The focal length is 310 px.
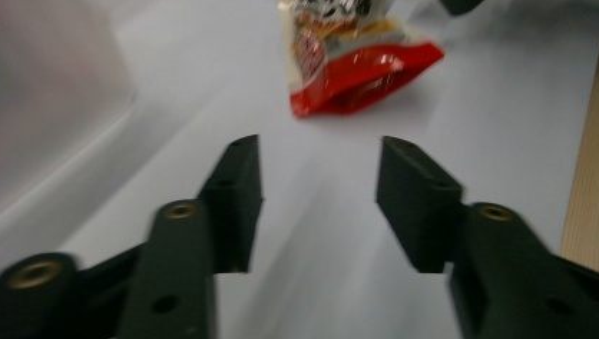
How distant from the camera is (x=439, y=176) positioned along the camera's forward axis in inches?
3.16

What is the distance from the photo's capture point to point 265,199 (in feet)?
0.513

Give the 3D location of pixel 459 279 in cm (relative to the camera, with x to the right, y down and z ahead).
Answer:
(3.6, 2.5, 7.1)

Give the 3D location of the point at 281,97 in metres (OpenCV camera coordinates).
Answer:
(-0.011, -0.044, 0.193)

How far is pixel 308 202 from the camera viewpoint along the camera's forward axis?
0.156m

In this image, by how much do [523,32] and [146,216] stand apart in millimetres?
289

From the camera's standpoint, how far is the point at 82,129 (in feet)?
0.536

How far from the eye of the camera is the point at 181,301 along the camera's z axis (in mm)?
53

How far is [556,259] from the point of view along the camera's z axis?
0.061 meters

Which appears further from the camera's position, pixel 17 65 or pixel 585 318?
pixel 17 65

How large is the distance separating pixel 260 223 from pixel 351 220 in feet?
0.145

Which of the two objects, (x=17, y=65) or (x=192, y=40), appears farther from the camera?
(x=192, y=40)

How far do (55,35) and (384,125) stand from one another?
0.536 feet

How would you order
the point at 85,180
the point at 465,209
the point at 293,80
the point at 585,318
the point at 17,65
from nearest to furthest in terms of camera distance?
the point at 585,318 → the point at 465,209 → the point at 17,65 → the point at 85,180 → the point at 293,80

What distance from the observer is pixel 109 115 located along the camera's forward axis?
17.4 centimetres

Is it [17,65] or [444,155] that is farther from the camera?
[444,155]

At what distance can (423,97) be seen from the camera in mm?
195

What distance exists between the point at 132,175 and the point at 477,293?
0.160m

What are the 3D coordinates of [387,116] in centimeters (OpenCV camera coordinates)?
(5.3, -3.2, 18.6)

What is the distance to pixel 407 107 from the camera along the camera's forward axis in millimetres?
190

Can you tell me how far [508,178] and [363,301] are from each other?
0.344ft

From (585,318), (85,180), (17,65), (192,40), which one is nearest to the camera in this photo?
(585,318)

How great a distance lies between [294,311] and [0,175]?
0.143 metres
